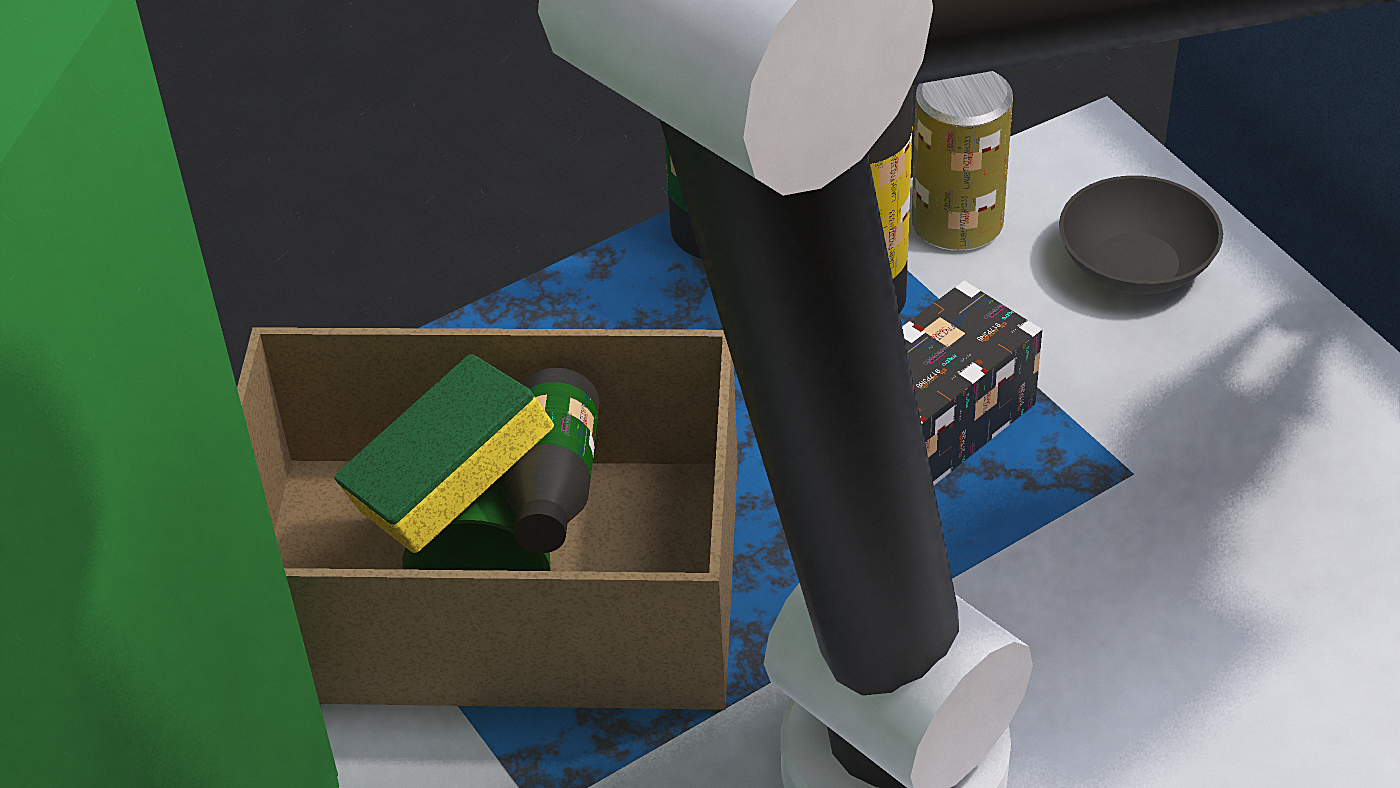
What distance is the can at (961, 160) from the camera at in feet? Around 5.2 feet
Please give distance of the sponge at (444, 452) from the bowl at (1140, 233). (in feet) Around 1.9 feet
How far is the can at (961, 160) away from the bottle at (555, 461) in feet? Around 1.3 feet
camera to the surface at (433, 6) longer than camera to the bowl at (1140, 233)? Yes
